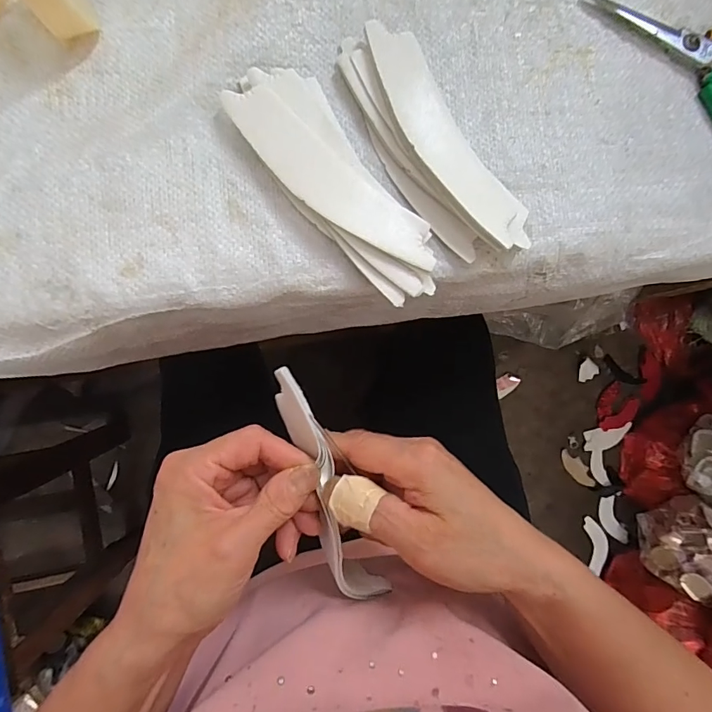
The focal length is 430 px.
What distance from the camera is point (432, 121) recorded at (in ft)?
0.87

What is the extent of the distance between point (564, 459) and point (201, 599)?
1005 mm

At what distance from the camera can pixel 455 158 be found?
0.26 metres

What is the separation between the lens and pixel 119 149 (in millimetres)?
261

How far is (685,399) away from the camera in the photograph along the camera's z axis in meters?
0.98

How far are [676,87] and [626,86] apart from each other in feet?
0.12

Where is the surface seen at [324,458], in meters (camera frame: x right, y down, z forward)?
(-0.016, 0.052, 0.219)

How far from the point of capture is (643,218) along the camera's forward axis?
287 millimetres

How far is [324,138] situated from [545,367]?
88.4 cm

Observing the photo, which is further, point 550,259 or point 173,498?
point 550,259

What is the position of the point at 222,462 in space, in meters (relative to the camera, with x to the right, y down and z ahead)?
(-0.065, 0.052, 0.211)

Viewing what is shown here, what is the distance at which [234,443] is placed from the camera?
0.22 m

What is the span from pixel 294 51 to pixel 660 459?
105.6 centimetres

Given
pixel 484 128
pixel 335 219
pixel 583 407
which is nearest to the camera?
pixel 335 219

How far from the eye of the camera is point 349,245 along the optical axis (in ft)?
0.84

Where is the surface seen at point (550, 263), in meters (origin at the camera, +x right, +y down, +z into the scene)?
(0.127, -0.060, 0.284)

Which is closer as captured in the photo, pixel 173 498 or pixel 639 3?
pixel 173 498

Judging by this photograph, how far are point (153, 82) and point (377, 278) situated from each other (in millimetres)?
182

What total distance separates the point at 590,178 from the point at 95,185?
1.016 ft

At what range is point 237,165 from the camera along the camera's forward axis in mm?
267

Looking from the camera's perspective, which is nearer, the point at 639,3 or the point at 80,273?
the point at 80,273

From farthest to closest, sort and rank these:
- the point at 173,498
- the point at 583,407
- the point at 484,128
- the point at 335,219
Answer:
the point at 583,407 > the point at 484,128 > the point at 335,219 > the point at 173,498

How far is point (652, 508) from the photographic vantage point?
0.95 meters
